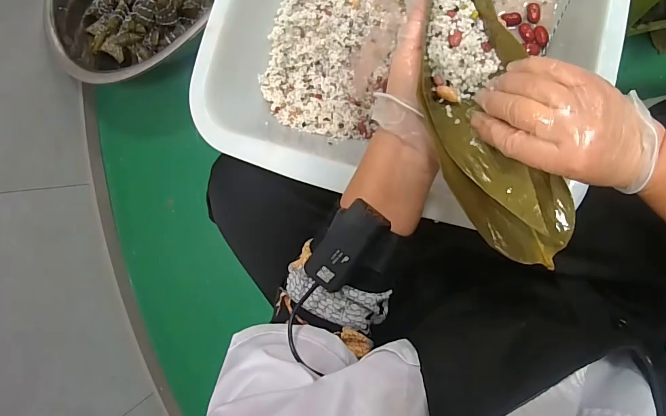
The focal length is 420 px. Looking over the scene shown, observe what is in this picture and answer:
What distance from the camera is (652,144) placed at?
21.9 centimetres

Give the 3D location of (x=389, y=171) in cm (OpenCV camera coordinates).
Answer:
(4.2, -2.8, 31.6)

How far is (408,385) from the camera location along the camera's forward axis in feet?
0.829

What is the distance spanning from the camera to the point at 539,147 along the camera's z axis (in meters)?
0.236

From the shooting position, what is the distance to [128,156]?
106.5cm

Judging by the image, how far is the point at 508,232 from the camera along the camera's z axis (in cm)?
26.9

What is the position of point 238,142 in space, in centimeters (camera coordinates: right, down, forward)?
(-9.4, -6.3, 40.0)

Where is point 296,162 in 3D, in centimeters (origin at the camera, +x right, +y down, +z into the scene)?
(-3.4, -4.1, 38.3)

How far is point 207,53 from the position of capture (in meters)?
0.404

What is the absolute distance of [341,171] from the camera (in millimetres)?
377

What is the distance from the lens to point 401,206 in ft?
1.049

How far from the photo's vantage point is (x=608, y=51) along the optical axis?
29.4cm

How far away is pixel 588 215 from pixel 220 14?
17.60 inches
